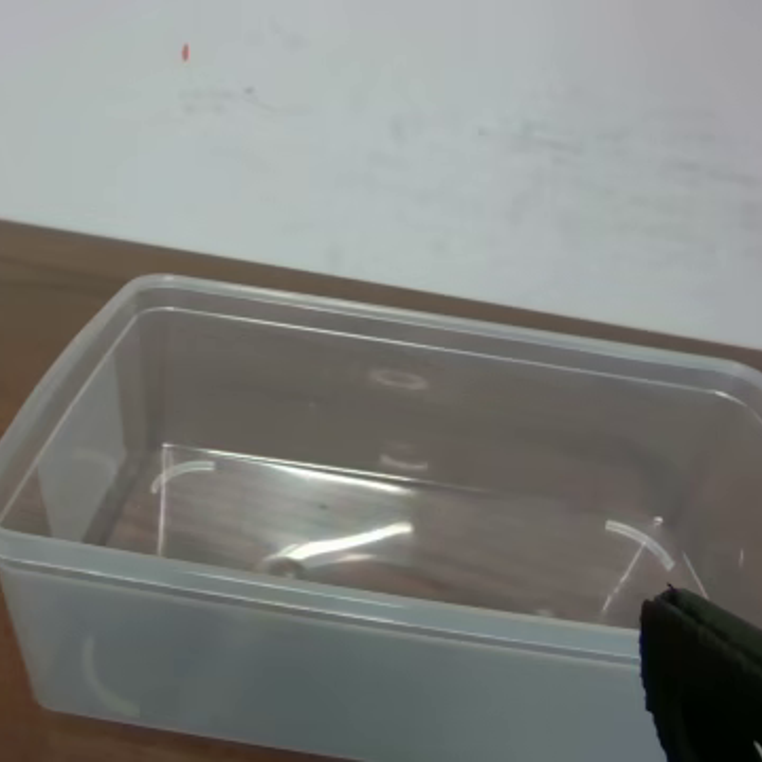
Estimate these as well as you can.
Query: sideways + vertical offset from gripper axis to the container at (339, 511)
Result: right 1.4 cm / down 14.9 cm
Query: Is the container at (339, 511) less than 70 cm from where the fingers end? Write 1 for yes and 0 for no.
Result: 1
